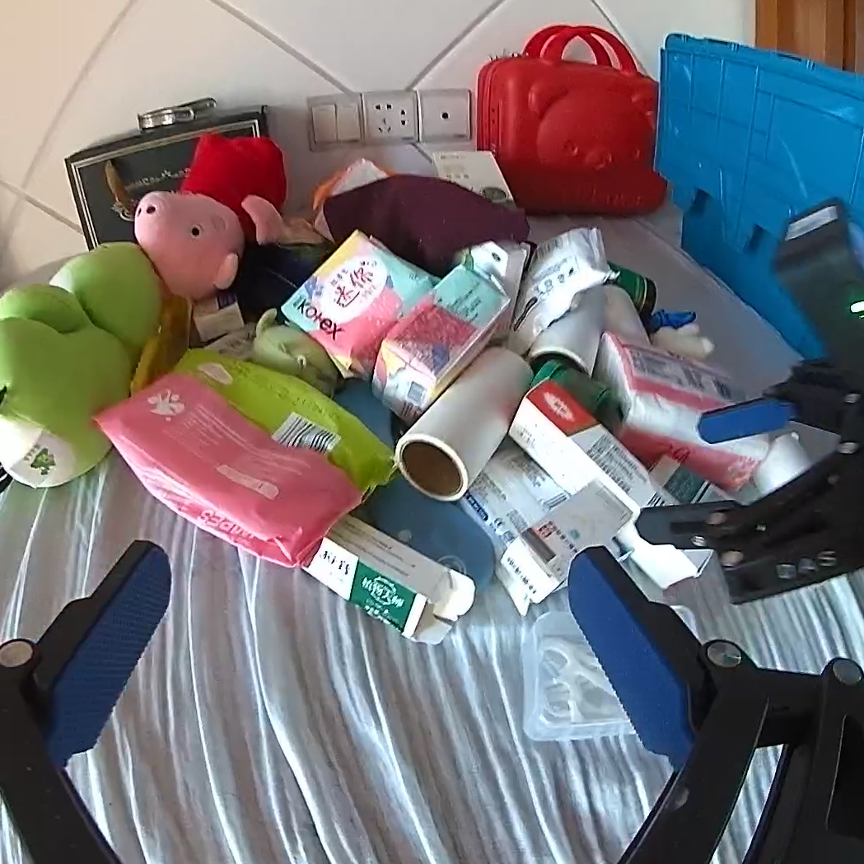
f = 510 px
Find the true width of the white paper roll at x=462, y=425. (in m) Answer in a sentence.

From the image, the width of the white paper roll at x=462, y=425 is estimated at 0.046 m.

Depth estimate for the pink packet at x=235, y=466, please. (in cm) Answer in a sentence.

The range from the camera to the pink packet at x=235, y=466 is 27.2 cm.

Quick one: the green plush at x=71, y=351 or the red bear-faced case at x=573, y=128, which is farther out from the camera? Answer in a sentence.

Comparing the red bear-faced case at x=573, y=128 with the green plush at x=71, y=351, the object at greater depth is the red bear-faced case.

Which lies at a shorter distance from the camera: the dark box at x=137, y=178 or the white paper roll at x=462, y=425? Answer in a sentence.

Of the dark box at x=137, y=178 and the white paper roll at x=462, y=425, the shallower in depth is the white paper roll.

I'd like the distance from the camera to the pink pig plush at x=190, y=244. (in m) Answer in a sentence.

The pink pig plush at x=190, y=244 has a depth from the camera of 0.395 m.

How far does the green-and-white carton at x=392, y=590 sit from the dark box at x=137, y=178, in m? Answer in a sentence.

In the real scene, the dark box at x=137, y=178 and the green-and-white carton at x=392, y=590 are separated by 0.603 m, point to point.

